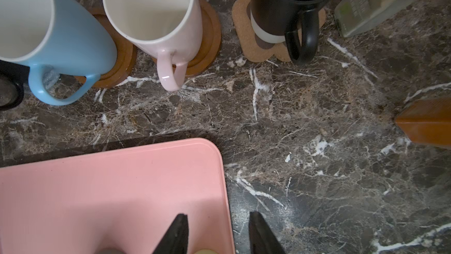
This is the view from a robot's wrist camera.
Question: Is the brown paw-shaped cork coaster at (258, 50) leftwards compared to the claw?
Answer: No

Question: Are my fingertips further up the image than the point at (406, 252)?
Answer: Yes

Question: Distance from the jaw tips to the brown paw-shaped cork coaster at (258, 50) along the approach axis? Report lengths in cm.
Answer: 20.0

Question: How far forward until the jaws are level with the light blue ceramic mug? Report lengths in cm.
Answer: 16.4

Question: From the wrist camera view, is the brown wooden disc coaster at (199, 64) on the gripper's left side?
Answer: Yes

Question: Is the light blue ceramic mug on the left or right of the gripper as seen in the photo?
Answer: left

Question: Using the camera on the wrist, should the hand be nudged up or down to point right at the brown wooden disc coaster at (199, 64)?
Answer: up

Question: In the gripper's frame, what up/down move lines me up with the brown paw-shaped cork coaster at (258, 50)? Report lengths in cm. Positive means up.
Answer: 6.3

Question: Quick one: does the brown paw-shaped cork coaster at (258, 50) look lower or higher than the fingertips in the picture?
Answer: Higher

